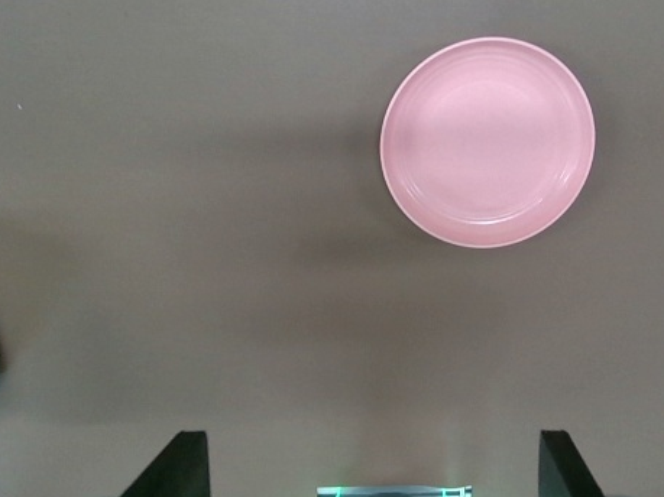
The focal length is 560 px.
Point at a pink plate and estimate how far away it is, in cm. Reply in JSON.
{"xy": [488, 135], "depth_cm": 53.4}
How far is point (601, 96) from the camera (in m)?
0.526
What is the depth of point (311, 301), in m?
0.601
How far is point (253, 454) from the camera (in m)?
0.678
